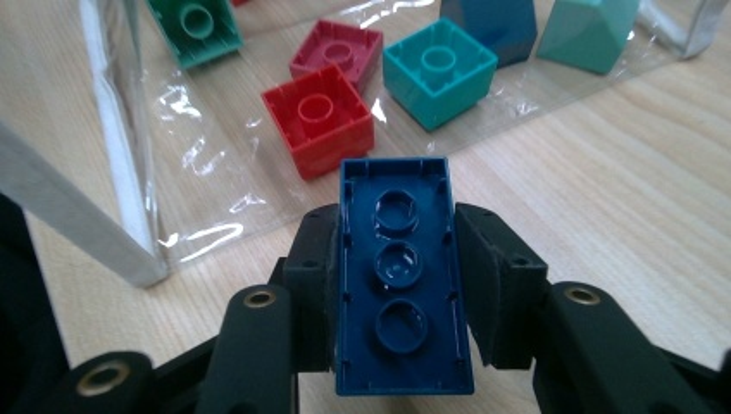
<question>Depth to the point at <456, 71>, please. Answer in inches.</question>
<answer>roughly 5.9 in</answer>
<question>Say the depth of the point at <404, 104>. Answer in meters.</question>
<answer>roughly 0.154 m</answer>
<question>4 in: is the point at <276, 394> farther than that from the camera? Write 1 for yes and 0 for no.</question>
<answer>0</answer>
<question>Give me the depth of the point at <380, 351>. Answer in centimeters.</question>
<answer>roughly 8.2 cm</answer>
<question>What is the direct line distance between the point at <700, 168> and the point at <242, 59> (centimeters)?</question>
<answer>roughly 19.8 cm</answer>
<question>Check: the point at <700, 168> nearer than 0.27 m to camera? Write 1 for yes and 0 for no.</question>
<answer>1</answer>
